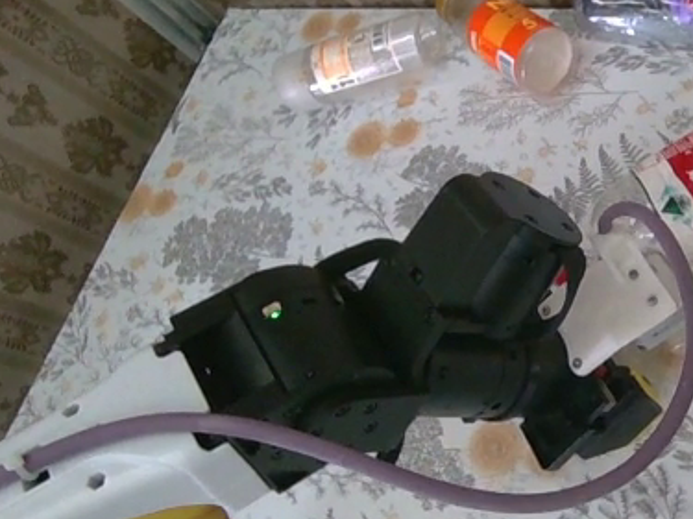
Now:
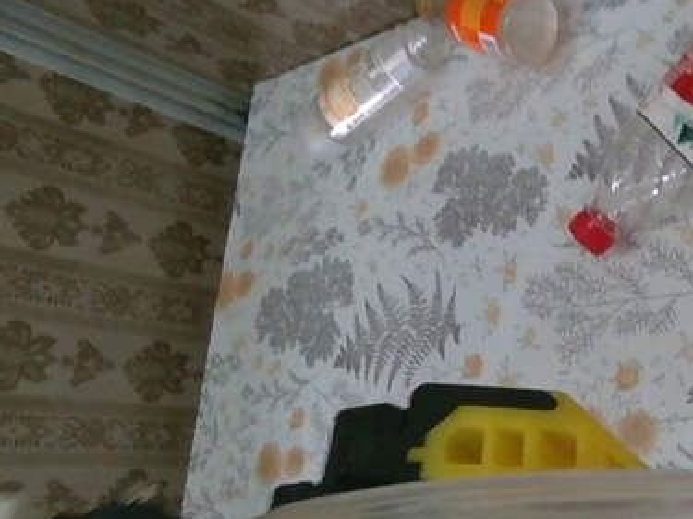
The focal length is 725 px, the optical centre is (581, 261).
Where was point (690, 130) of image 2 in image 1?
[675, 203]
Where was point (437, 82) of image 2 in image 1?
[432, 75]
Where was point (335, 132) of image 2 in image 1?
[316, 86]
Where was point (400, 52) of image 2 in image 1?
[410, 37]
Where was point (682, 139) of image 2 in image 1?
[667, 209]
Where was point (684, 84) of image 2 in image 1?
[680, 161]
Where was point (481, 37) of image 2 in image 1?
[499, 54]
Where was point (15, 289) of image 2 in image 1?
out of view
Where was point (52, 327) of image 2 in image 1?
out of view
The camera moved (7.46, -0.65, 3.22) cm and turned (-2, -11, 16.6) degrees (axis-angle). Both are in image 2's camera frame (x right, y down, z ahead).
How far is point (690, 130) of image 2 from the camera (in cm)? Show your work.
Same point in image 1: (675, 203)
Lens distortion: small
With the camera's turn undone = (675, 203) rotated by (2, 11, -16.6) degrees = (795, 128)
Shift in x = 795 - 690 = 105 px
Pixels from centre = 795 - 581 = 214 px
Depth = (focal length · move right - pixels from centre · move ahead) / shift = (725 · 7.46 - 214 · 3.22) / 105 = (5408.5 - 689.08) / 105 = 4719.42 / 105 = 44.9 cm
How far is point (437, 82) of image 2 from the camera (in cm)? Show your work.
Same point in image 1: (432, 75)
Lens distortion: small
With the camera's turn undone = (432, 75) rotated by (2, 11, -16.6) degrees = (521, 83)
Shift in x = 521 - 437 = 84 px
Pixels from centre = 521 - 581 = -60 px
Depth = (focal length · move right - pixels from centre · move ahead) / shift = (725 · 7.46 - (-60) · 3.22) / 84 = (5408.5 - (-193.2)) / 84 = 5601.7 / 84 = 66.7 cm
